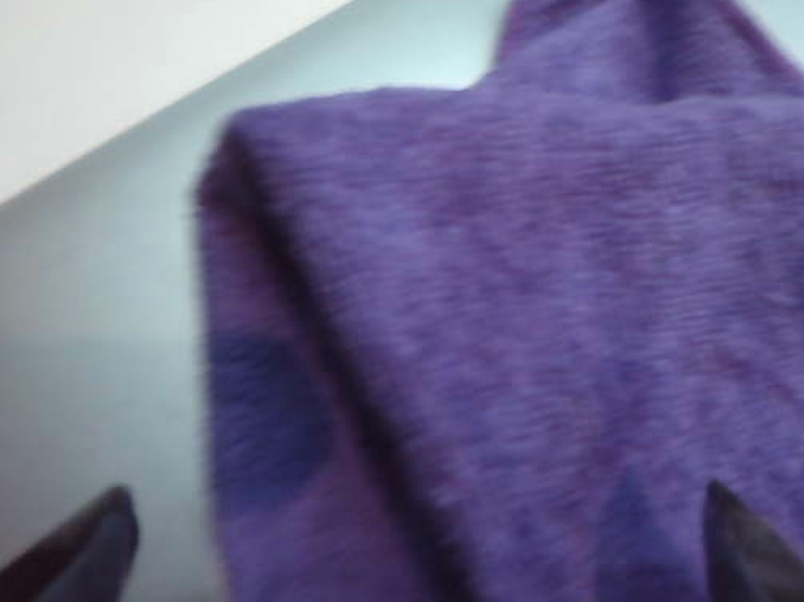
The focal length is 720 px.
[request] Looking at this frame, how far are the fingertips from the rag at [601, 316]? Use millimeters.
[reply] 49 mm
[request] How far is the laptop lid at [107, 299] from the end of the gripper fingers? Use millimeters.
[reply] 89 mm
